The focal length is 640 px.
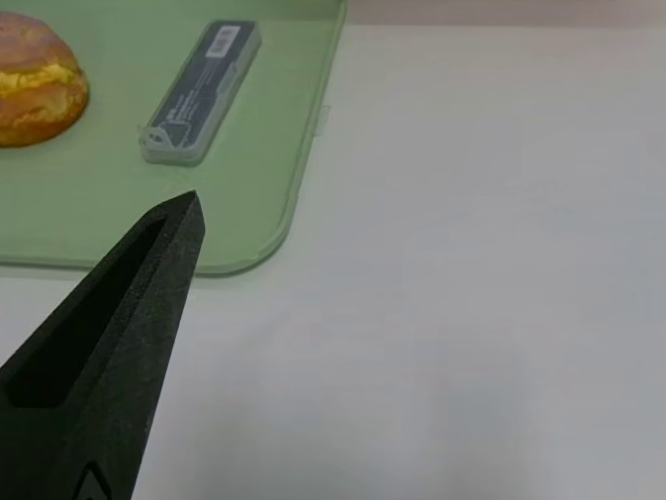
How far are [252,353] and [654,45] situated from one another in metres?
0.323

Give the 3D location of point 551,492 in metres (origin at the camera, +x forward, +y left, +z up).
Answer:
(0.240, -0.084, -0.093)

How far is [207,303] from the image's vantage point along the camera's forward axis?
1.033 ft

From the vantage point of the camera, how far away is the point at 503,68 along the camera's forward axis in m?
0.400

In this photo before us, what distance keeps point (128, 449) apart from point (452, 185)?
277mm

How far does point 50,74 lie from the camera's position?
0.383 m

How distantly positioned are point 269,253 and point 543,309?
5.38 inches

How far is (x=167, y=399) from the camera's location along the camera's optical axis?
28.6 centimetres

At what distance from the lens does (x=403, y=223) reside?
1.086ft

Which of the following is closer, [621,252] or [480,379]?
[480,379]

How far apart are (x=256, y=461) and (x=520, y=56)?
29.6cm

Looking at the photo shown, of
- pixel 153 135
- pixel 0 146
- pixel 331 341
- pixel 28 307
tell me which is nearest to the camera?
pixel 331 341

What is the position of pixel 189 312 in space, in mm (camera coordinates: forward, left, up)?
(313, 67, -30)

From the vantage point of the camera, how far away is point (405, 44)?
42.7 cm

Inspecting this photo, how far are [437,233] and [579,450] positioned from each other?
12.4 cm

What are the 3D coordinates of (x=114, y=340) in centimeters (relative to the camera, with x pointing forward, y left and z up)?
(8.5, 2.8, -1.2)

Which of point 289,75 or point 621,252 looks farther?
point 289,75

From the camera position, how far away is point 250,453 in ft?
0.872

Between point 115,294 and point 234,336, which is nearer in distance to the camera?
point 115,294

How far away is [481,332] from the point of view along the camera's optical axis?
11.25 inches

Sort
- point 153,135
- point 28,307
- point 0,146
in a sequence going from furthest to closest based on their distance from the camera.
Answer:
1. point 0,146
2. point 153,135
3. point 28,307

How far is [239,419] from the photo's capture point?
0.276 meters

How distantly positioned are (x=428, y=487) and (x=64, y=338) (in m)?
0.193
